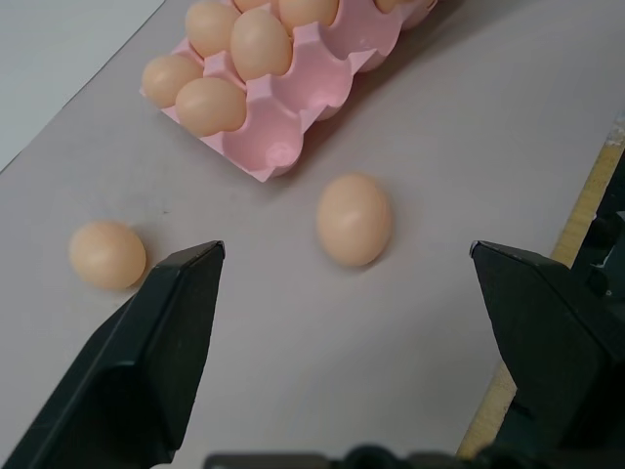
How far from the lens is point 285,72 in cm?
23.9

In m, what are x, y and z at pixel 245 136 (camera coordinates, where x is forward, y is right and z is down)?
(0.236, -0.041, -0.062)

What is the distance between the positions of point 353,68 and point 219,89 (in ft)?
0.26

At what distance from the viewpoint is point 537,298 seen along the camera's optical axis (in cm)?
7.5

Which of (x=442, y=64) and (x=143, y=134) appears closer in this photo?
(x=442, y=64)

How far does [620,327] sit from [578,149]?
0.569ft

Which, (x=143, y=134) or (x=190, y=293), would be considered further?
(x=143, y=134)

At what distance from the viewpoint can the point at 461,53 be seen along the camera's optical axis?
0.24 metres

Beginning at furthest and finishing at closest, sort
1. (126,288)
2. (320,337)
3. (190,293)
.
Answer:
(126,288)
(320,337)
(190,293)

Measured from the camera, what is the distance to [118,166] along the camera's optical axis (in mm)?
279

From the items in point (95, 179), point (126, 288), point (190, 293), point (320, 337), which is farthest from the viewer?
point (95, 179)

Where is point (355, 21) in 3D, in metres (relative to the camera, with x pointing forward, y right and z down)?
(0.243, 0.028, -0.137)

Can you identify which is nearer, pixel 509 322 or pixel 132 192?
pixel 509 322

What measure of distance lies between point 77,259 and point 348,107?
18.6 centimetres

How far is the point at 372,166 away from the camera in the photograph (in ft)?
0.74

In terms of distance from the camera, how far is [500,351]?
0.297 ft

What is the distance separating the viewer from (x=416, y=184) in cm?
21.2

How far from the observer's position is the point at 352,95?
251mm

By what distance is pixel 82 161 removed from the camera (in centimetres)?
29.1

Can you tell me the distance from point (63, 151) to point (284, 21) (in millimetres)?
202

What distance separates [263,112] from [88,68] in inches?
8.32

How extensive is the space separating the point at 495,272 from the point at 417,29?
0.22 m

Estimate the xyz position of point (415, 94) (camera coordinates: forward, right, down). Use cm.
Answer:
(23.7, 6.4, -8.9)
